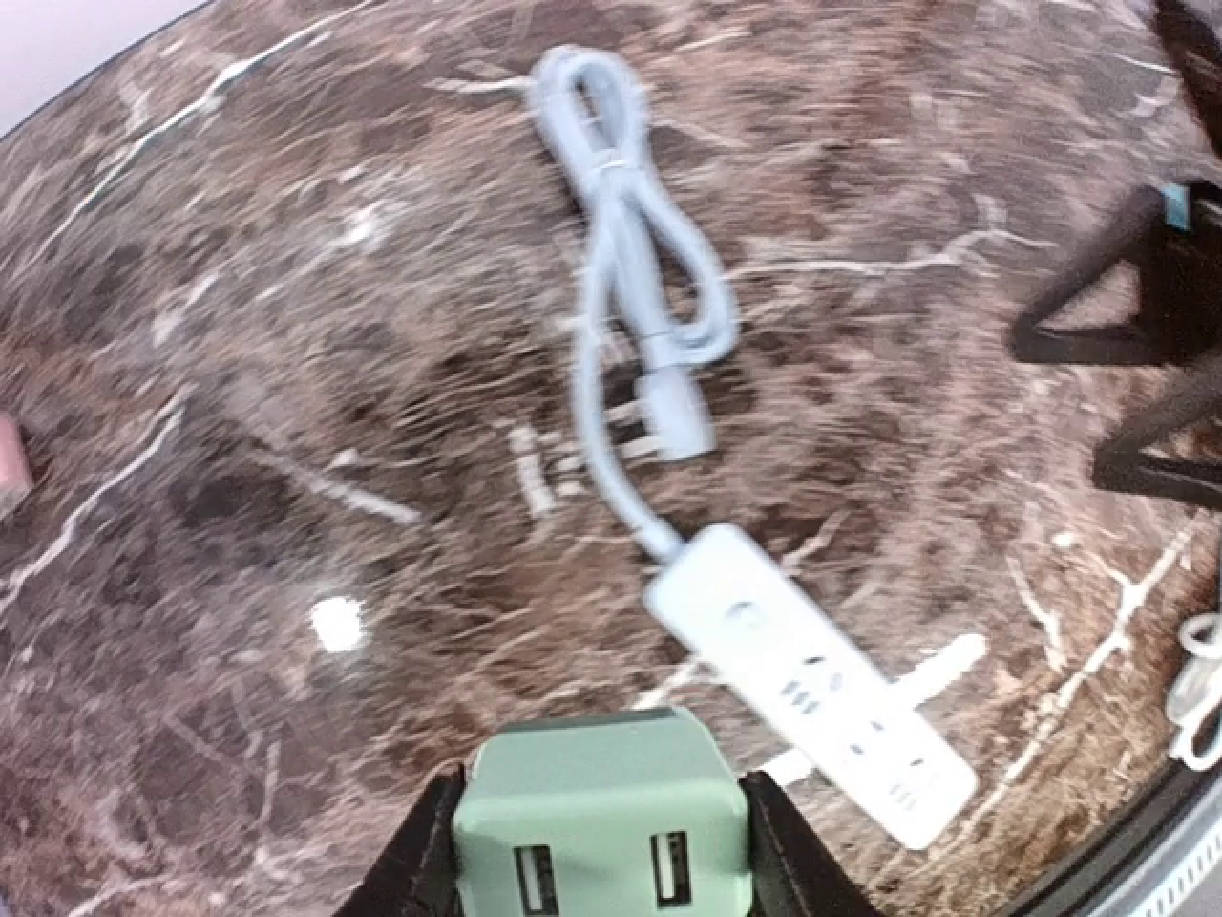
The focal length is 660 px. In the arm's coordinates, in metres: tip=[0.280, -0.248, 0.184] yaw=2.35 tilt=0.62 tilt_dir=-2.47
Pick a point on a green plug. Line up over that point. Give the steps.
Green plug: at (596, 816)
Spot straight below the gripper: (610, 808)
Error right in the image ~ -0.004 m
Error up in the image ~ 0.005 m
Image right, in the arm's axes = (cos(yaw), sin(yaw)) = (cos(2.35), sin(2.35)) = (-0.703, 0.711)
Image up, in the arm's axes = (-sin(yaw), cos(yaw)) = (-0.711, -0.703)
Move = error right * image right + error up * image up = -0.004 * (-0.703, 0.711) + 0.005 * (-0.711, -0.703) = (-0.001, -0.006) m
Goal = tip + move = (0.280, -0.248) + (-0.001, -0.006) = (0.279, -0.254) m
Length of the move = sqrt((-0.001)**2 + (-0.006)**2) = 0.006 m
Lined up to begin with (within 0.02 m)? 0.006 < 0.02, so yes
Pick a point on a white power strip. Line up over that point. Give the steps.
White power strip: at (728, 602)
Spot straight below the gripper: (610, 808)
Error right in the image ~ 0.057 m
Error up in the image ~ 0.029 m
Image right, in the arm's axes = (cos(yaw), sin(yaw)) = (cos(2.35), sin(2.35)) = (-0.703, 0.711)
Image up, in the arm's axes = (-sin(yaw), cos(yaw)) = (-0.711, -0.703)
Move = error right * image right + error up * image up = 0.057 * (-0.703, 0.711) + 0.029 * (-0.711, -0.703) = (-0.061, 0.020) m
Goal = tip + move = (0.280, -0.248) + (-0.061, 0.020) = (0.219, -0.228) m
Length of the move = sqrt((-0.061)**2 + 0.020**2) = 0.064 m
Lined up to begin with (within 0.02 m)? 0.064 >= 0.02, so no
